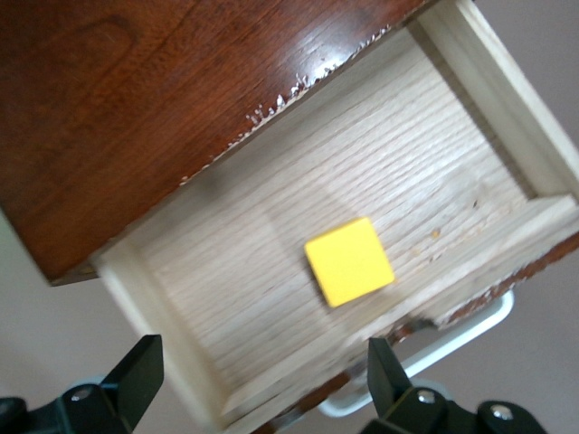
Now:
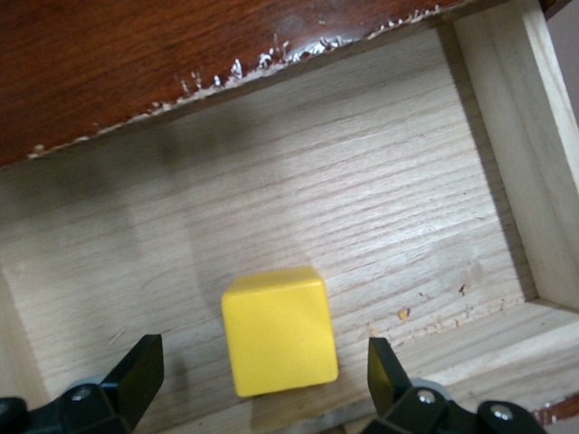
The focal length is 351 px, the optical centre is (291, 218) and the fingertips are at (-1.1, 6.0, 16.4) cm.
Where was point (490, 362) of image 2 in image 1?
[503, 245]
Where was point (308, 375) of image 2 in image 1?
[374, 282]
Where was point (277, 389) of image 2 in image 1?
[356, 296]
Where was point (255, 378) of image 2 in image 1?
[339, 293]
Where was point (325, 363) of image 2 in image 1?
[383, 272]
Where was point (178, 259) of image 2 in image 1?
[265, 236]
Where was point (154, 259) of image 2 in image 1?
[249, 241]
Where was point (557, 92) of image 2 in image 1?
[494, 45]
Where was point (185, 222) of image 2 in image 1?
[263, 210]
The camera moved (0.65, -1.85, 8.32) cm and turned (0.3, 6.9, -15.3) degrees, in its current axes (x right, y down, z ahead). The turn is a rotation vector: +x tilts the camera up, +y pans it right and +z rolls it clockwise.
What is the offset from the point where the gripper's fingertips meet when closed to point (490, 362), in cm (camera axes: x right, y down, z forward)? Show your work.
Match in image 1: (503, 245)
Lens distortion: small
Without the rotation = (503, 245) rotated by (-0.3, -6.9, 15.3) degrees = (436, 292)
Shift in y = 292 - 362 = -70 px
Pixels from centre = 292 - 218 = 74 px
Depth = (focal length * move down - pixels from centre * move ahead) / shift = (351 * (-1.85) - 74 * 8.32) / (-70) = (-649.35 - 615.68) / (-70) = -1265.03 / (-70) = 18.1 cm
Right of the camera: about 10.4 cm
Down from the camera: about 7.5 cm
Offset = (right, down, depth) - fingertips = (10.4, 7.5, 18.1) - (-1.1, 6.0, 16.4) = (11.5, 1.5, 1.7) cm
Would the fingertips close on that exact spot? no
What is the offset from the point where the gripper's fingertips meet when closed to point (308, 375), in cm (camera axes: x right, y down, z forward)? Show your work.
Match in image 1: (374, 282)
Lens distortion: small
Without the rotation = (374, 282) rotated by (-0.3, -6.9, 15.3) degrees = (311, 296)
Shift in y = 296 - 375 = -79 px
Pixels from centre = 296 - 218 = 78 px
Depth = (focal length * move down - pixels from centre * move ahead) / shift = (351 * (-1.85) - 78 * 8.32) / (-79) = (-649.35 - 648.96) / (-79) = -1298.31 / (-79) = 16.4 cm
Right of the camera = (x - centre x) * depth / focal length = (308 - 291) * 16.4 / 351 = 0.8 cm
Down from the camera = (y - centre y) * depth / focal length = (375 - 218) * 16.4 / 351 = 7.3 cm
Offset = (right, down, depth) - fingertips = (0.8, 7.3, 16.4) - (-1.1, 6.0, 16.4) = (1.9, 1.3, 0.0) cm
Would the fingertips close on that exact spot? maybe
